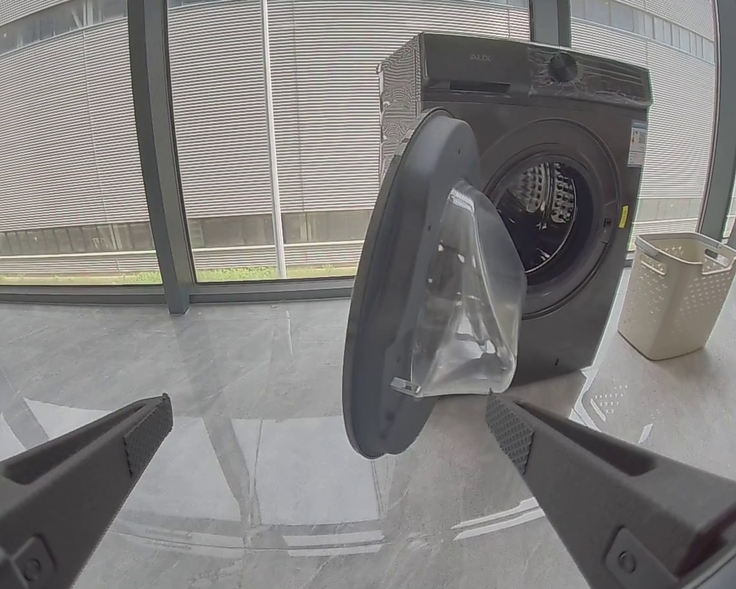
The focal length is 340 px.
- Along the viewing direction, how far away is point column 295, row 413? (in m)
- 0.856 metres
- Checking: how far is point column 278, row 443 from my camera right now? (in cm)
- 76.9 centimetres
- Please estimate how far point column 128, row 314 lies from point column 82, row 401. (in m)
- 0.503 metres
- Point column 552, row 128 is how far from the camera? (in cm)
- 59.4 centimetres
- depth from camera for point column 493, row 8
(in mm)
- 991 millimetres
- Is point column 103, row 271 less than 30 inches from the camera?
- no
